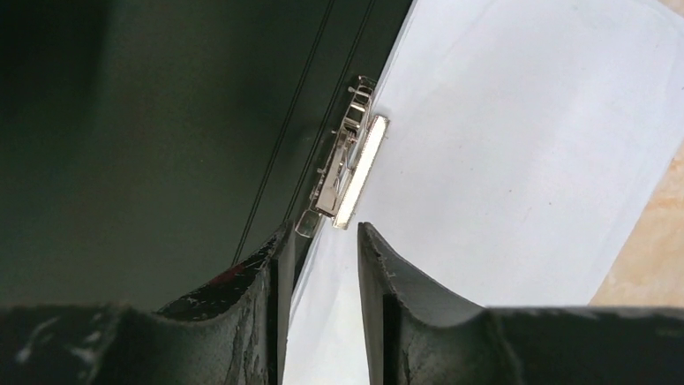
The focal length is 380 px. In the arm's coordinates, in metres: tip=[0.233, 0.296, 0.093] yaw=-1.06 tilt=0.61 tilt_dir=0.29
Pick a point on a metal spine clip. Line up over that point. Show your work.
Metal spine clip: pixel (350, 160)
Where the gripper would land: (307, 174)
Error right in the image ≈ 0.026 m
Error up in the image ≈ 0.007 m
Image right, in the arm's axes = (cos(yaw), sin(yaw)) = (cos(-1.06), sin(-1.06)) = (0.489, -0.872)
Image up, in the arm's axes = (-sin(yaw), cos(yaw)) = (0.872, 0.489)
Move = error right × image right + error up × image up = 0.026 × (0.489, -0.872) + 0.007 × (0.872, 0.489) = (0.019, -0.019) m
Goal = tip + move = (0.233, 0.296) + (0.019, -0.019) = (0.252, 0.277) m
Distance to move = √(0.019² + (-0.019)²) = 0.027 m
Lined up before moving (within 0.02 m)? 0.027 ≥ 0.02, so no
